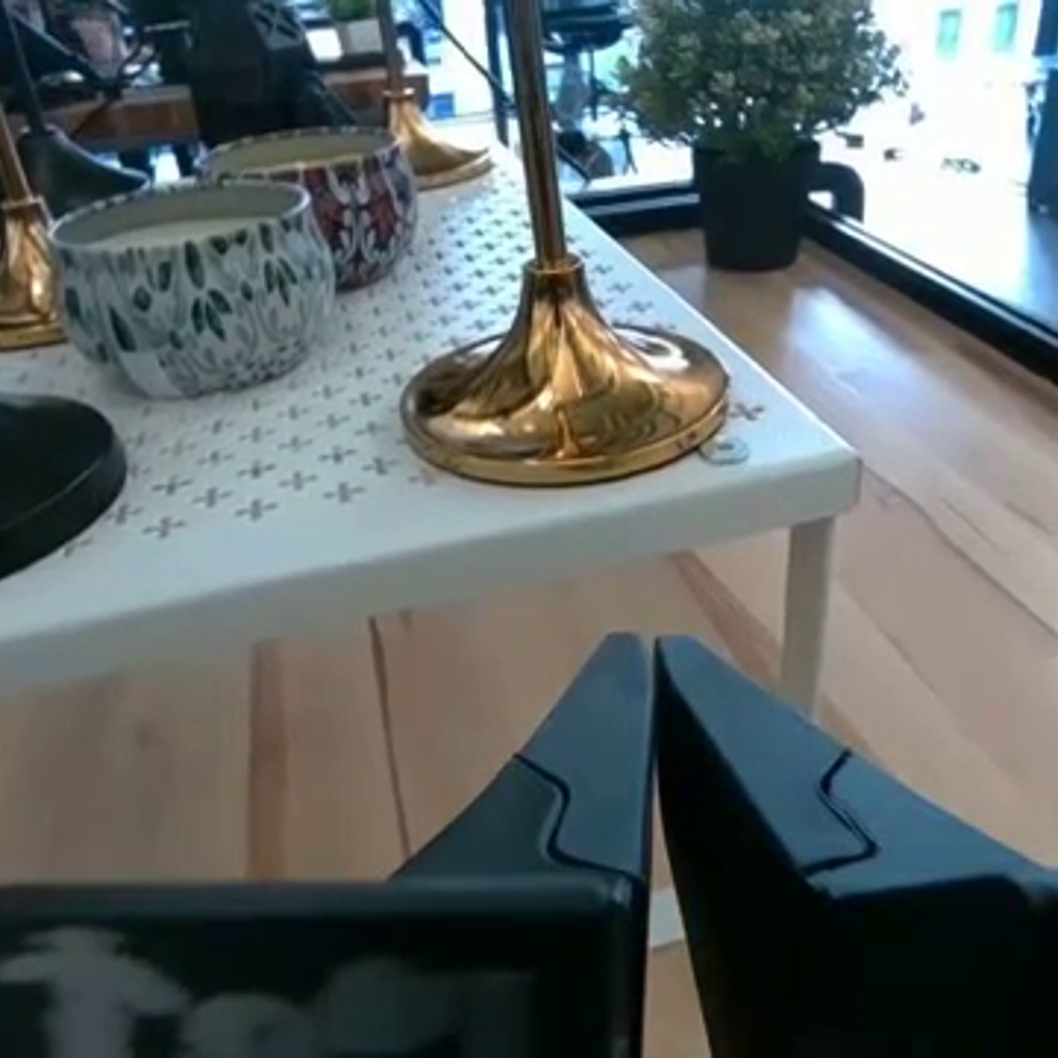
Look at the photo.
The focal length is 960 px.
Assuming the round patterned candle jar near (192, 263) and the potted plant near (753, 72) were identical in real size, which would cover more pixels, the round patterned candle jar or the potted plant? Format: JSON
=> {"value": "the round patterned candle jar"}
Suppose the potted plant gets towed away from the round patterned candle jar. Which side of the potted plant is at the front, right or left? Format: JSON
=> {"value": "right"}
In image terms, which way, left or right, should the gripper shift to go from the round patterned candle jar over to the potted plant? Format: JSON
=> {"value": "right"}
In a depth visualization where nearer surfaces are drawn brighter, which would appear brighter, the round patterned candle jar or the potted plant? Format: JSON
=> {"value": "the round patterned candle jar"}
